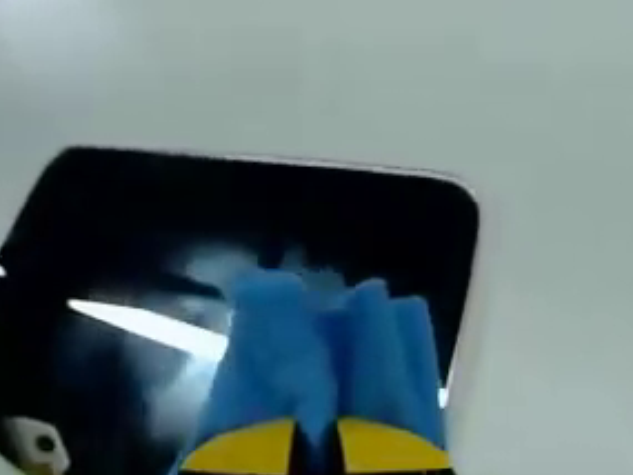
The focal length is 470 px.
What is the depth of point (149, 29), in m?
0.310
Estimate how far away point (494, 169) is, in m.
0.164
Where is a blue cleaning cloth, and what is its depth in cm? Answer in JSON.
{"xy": [314, 358], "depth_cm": 11.3}
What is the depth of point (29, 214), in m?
0.226
